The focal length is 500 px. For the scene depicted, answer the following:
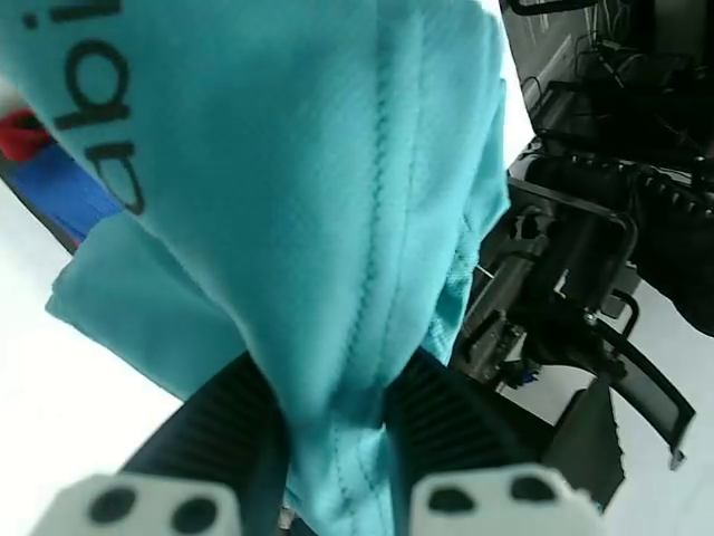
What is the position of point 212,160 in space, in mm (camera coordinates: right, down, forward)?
(-27, -19, 89)

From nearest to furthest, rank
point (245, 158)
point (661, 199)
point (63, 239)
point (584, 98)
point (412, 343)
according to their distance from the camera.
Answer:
point (245, 158) → point (412, 343) → point (63, 239) → point (661, 199) → point (584, 98)

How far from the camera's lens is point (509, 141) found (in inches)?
21.07

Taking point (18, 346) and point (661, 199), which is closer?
point (18, 346)

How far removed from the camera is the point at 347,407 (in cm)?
11.2

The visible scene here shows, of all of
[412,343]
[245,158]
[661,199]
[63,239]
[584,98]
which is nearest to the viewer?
[245,158]

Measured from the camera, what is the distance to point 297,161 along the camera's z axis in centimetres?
8.7

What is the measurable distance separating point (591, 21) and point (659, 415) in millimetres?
1459

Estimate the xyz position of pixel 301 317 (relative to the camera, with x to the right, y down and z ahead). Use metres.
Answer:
(-0.013, 0.010, 0.098)

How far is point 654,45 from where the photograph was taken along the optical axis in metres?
1.98

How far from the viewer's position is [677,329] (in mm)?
2120

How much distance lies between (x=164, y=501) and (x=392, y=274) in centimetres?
5.5

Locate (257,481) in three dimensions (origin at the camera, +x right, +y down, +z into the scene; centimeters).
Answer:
(-1.9, 3.6, 8.4)

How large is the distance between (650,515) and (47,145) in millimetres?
2341

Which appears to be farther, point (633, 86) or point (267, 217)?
point (633, 86)

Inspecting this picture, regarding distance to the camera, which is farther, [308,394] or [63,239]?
[63,239]

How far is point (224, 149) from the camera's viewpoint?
0.289 ft

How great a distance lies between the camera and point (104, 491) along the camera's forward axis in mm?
73

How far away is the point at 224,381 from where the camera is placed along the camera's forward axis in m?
0.11

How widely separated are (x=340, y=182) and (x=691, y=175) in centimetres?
197.4

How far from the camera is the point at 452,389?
105 millimetres

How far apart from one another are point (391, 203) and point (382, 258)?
0.01 m
